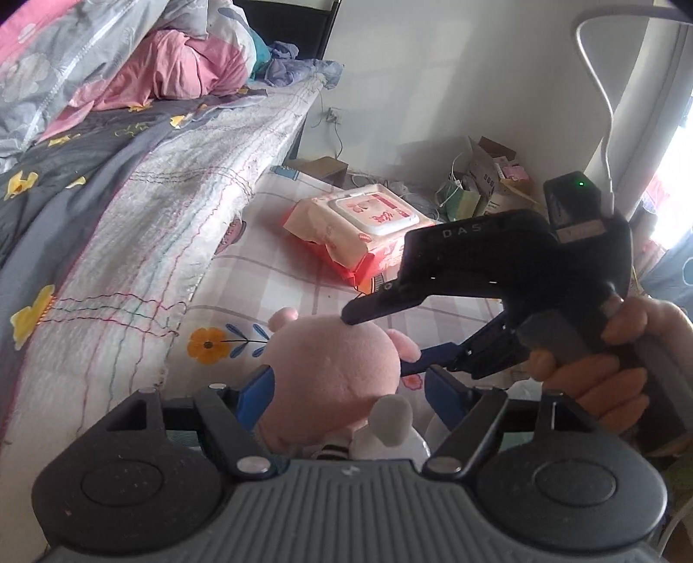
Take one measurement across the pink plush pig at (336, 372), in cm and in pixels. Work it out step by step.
Actual size ≈ 7.7 cm
Endpoints: (319, 449), (347, 325)
Size in pixels = √((347 - 319)² + (449 - 325)²) = 127 px
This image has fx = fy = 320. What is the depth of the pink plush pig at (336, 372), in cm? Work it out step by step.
Distance from the camera = focal length × actual size / size in pixels = 320 × 7.7 / 127 = 19.4 cm
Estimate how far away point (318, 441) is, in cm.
17.5
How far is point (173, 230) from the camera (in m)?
0.23
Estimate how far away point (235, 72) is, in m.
0.66
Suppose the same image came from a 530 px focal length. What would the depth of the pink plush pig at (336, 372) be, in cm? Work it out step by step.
Distance from the camera = focal length × actual size / size in pixels = 530 × 7.7 / 127 = 32.1 cm
